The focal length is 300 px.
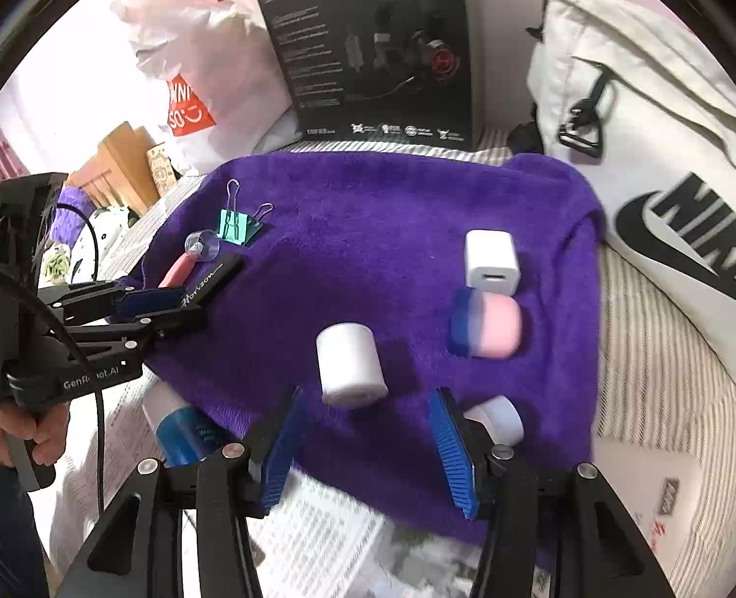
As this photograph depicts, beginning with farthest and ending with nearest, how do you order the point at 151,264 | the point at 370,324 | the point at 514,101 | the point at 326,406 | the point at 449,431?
1. the point at 514,101
2. the point at 151,264
3. the point at 370,324
4. the point at 326,406
5. the point at 449,431

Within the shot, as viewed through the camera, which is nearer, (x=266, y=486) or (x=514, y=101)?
(x=266, y=486)

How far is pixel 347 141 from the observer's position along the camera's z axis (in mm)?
325

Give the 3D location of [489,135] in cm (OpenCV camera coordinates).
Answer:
(14.0, -19.2, 29.2)

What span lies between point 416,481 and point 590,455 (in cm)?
7.5

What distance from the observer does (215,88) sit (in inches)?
9.31

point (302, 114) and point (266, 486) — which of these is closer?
point (266, 486)

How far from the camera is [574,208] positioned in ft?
0.485

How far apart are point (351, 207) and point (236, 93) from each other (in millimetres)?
212

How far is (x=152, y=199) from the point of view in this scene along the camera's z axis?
695 millimetres

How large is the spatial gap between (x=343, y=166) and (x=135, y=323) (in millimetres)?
193

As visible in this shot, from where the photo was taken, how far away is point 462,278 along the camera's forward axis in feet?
0.569

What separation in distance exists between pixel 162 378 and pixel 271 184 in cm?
20.1

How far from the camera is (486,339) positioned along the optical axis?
0.132m

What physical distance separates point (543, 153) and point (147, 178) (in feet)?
3.082

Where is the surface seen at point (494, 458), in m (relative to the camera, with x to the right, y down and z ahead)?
(0.035, 0.043, 0.069)

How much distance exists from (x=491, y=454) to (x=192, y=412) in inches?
5.44

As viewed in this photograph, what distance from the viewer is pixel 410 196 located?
0.715 feet

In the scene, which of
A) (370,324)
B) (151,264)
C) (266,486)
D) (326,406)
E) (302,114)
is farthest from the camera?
(302,114)

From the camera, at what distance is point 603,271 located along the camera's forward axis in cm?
16.3

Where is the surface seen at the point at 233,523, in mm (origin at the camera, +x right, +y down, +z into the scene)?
(-29, 47, 46)

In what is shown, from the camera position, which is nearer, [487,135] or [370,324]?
[370,324]

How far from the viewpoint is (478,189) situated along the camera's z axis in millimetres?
192
